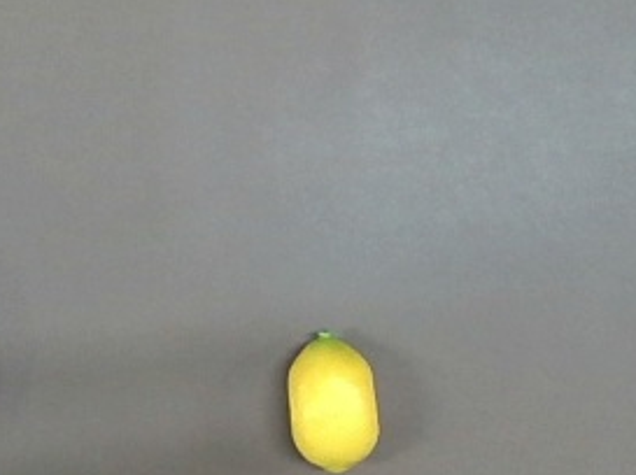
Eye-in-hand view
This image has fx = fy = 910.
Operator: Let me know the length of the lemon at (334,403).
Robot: 0.091 m.
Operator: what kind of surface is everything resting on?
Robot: a plain grey surface
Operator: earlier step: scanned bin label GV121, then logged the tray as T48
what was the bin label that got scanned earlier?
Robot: GV121
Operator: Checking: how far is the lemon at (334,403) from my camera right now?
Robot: 0.565 m.
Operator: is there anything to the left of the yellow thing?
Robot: no, just empty surface
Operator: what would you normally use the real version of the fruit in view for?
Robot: flavoring food and drinks
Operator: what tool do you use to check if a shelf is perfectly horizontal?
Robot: a spirit level
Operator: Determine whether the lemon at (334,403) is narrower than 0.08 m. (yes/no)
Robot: Yes.
